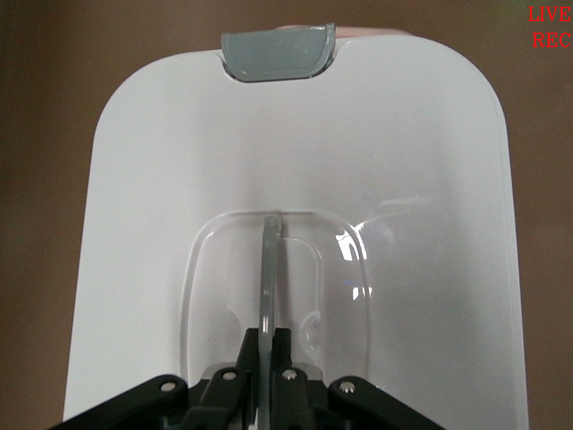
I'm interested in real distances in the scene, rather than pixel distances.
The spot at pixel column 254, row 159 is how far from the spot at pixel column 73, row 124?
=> About 40.4 centimeters
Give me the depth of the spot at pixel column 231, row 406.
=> About 9.8 centimeters
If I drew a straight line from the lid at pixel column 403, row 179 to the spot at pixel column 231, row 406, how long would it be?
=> About 13.9 centimeters
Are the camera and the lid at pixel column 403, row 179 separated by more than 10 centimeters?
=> Yes
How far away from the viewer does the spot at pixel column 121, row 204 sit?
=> About 19.9 centimeters
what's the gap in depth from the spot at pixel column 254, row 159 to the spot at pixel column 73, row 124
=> About 27.7 centimeters
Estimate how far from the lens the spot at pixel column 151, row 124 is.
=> About 20.7 centimeters
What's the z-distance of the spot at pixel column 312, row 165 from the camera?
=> About 19.4 centimeters
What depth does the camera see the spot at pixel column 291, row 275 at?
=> About 18.6 centimeters
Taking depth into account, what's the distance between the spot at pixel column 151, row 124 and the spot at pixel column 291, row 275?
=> About 12.3 centimeters
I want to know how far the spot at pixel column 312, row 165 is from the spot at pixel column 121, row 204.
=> About 11.2 centimeters
